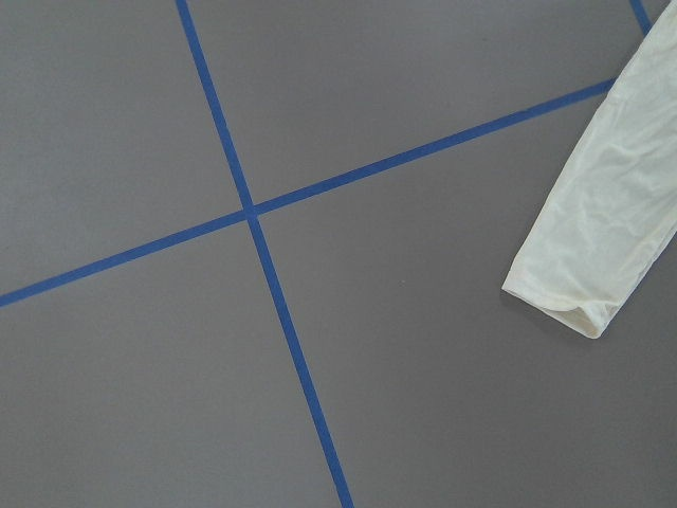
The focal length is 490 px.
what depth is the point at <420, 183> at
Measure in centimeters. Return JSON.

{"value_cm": 45}

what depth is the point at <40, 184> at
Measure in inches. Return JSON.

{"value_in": 18}

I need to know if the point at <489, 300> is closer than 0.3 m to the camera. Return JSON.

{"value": false}

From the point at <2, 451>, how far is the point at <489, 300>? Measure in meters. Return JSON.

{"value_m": 0.46}

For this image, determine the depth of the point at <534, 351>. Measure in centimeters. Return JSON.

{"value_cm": 43}

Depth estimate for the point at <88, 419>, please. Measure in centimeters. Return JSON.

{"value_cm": 44}

